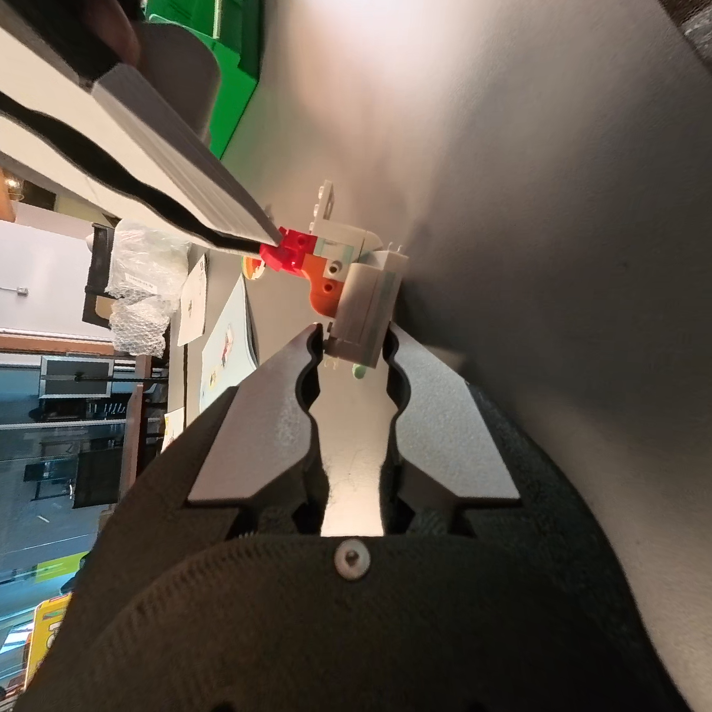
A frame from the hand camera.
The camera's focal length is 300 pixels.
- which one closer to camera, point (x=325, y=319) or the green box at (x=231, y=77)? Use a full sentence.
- When point (x=325, y=319) and the green box at (x=231, y=77) are compared by distance to the camera, the closer is point (x=325, y=319).
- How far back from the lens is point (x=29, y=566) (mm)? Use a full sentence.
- The estimated depth of point (x=29, y=566) from the camera is 4221 millimeters.
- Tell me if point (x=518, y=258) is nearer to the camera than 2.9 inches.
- no
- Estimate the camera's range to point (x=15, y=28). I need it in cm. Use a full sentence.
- The distance between the lens and point (x=15, y=28) is 7.1 centimeters.
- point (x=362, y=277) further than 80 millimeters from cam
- yes
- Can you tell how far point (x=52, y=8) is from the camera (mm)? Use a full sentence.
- In this image, the depth of point (x=52, y=8) is roughly 72 millimeters.
